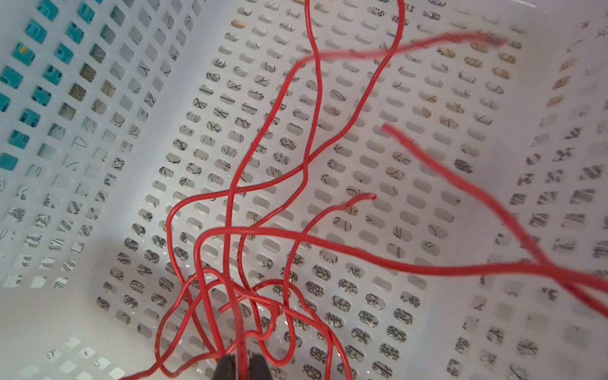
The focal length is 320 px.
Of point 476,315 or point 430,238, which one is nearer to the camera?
point 476,315

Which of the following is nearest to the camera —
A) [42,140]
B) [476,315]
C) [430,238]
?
[42,140]

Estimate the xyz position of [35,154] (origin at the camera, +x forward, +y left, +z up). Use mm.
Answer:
(129, 126, 16)

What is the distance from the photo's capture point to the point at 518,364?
0.145 meters

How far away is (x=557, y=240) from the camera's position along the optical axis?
15.8cm

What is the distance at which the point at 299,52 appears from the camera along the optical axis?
0.684ft

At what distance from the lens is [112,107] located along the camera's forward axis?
16.0 cm

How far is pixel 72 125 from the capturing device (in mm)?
142

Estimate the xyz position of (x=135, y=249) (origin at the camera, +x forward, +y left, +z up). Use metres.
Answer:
(0.184, 0.106, -0.035)

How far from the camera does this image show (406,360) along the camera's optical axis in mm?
183

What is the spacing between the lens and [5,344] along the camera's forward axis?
0.419 feet

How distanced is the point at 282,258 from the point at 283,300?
2.2cm

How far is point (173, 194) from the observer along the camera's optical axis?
0.190 m

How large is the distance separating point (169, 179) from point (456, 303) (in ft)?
0.565

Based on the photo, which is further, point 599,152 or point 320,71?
point 320,71

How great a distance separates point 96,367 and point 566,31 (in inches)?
12.20

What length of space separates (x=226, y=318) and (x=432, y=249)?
0.395ft

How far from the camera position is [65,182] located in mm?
148

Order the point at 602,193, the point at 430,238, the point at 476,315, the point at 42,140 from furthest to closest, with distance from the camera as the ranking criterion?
1. the point at 430,238
2. the point at 476,315
3. the point at 602,193
4. the point at 42,140

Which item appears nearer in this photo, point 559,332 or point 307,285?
point 559,332

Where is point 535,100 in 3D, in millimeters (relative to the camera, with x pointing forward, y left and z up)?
(206, -124, 46)

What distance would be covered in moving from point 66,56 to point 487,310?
0.225m

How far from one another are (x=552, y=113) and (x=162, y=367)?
0.245 metres
